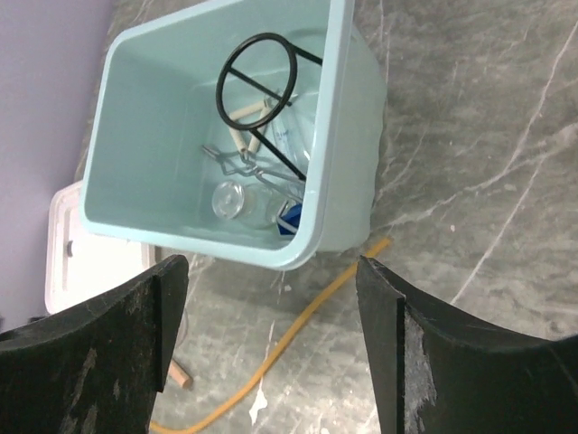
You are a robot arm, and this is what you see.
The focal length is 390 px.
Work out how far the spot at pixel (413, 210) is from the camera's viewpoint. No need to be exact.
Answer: approximately 36 cm
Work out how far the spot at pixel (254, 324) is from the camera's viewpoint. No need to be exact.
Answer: approximately 44 cm
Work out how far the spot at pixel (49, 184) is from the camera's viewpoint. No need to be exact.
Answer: approximately 71 cm
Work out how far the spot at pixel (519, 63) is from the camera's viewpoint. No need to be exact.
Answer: approximately 32 cm
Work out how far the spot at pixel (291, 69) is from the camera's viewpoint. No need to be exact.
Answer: approximately 29 cm
